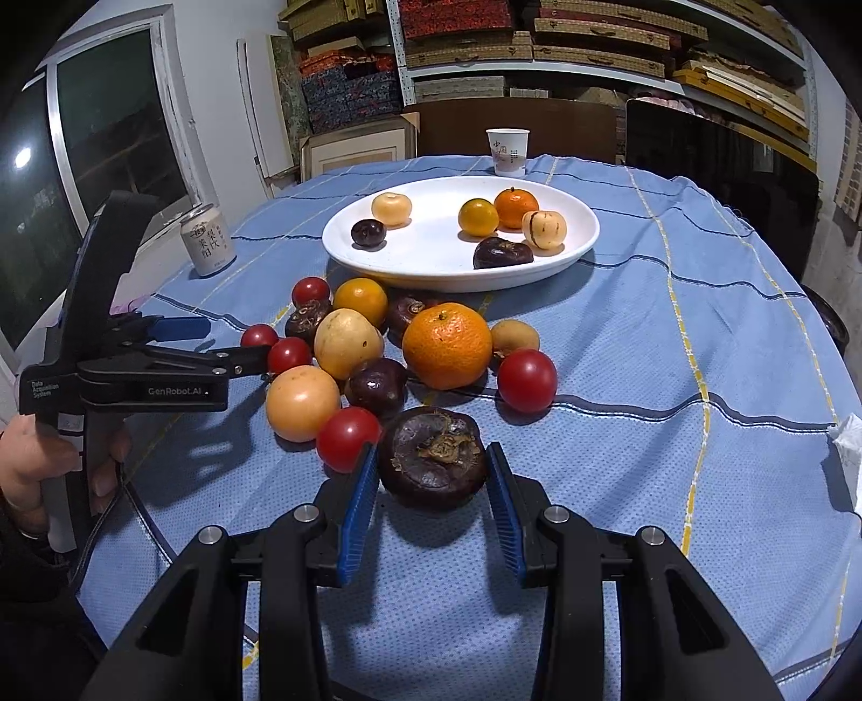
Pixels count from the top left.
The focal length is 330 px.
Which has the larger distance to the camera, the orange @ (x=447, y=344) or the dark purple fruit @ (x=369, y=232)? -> dark purple fruit
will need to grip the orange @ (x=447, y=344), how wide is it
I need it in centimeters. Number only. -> 4.5
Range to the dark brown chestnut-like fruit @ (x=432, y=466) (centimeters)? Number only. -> 11.0
